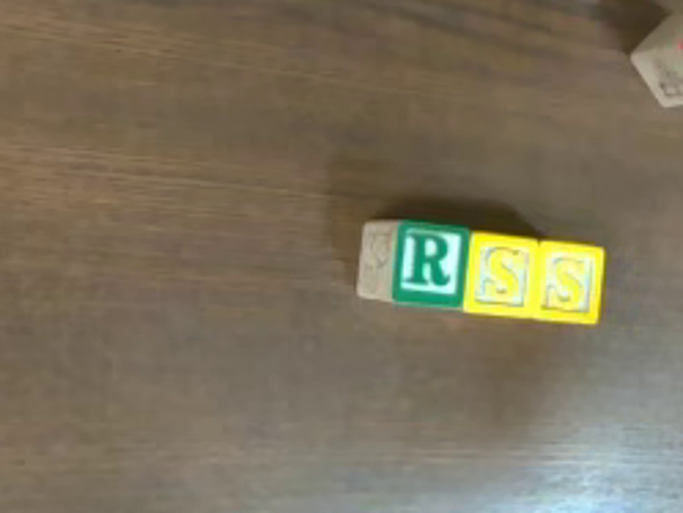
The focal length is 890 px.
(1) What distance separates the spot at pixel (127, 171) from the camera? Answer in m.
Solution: 0.316 meters
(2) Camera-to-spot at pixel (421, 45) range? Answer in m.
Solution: 0.359 meters
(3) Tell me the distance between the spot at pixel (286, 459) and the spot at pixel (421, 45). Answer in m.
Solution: 0.172 meters
